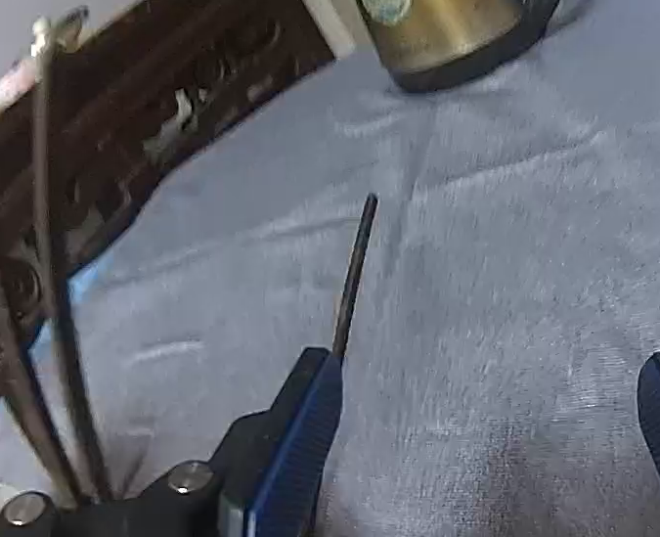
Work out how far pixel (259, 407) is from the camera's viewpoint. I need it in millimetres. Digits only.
328

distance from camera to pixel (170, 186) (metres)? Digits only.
0.702

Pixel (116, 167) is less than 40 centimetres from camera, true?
No

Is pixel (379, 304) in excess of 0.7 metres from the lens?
No

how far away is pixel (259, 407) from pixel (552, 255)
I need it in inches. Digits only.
7.0

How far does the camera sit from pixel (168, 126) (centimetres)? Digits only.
78.0

